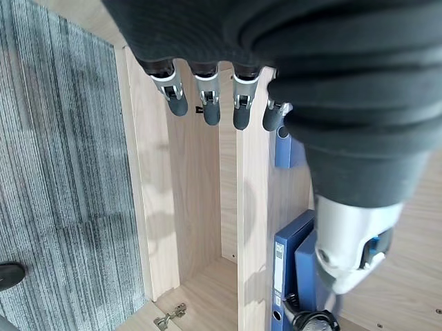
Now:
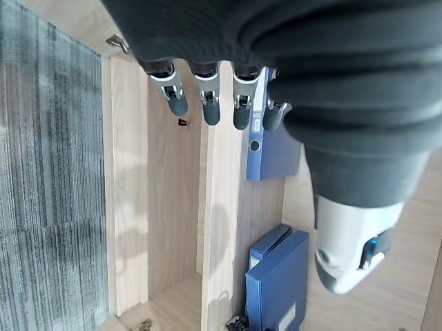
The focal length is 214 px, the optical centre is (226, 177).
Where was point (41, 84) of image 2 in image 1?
[60, 82]
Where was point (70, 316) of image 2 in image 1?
[110, 303]
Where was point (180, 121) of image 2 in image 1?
[197, 108]
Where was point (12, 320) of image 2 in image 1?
[60, 310]
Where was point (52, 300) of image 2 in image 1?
[94, 289]
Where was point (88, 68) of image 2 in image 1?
[103, 61]
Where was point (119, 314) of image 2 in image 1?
[154, 299]
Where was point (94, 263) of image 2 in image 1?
[129, 254]
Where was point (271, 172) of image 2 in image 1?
[298, 160]
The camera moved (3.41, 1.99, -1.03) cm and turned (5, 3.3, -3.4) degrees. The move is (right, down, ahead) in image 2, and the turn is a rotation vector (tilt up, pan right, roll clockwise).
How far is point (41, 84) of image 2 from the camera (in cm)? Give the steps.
Match in image 1: (60, 82)
Lens distortion: small
Without the rotation = (60, 82) rotated by (-5, -3.3, 3.4) degrees = (52, 90)
Shift in x = 52 - 41 = 11 px
Pixels from centre = 52 - 226 = -174 px
Depth = (focal length * move right - pixels from centre * move ahead) / shift = (214 * 3.41 - (-174) * (-1.03)) / 11 = (729.74 - 179.22) / 11 = 550.52 / 11 = 50.0 cm
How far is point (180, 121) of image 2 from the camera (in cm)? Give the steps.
Match in image 1: (197, 108)
Lens distortion: small
Without the rotation = (197, 108) rotated by (-5, -3.3, 3.4) degrees = (189, 126)
Shift in x = 189 - 180 = 9 px, too small to triangulate
Estimated depth: about 75.9 cm
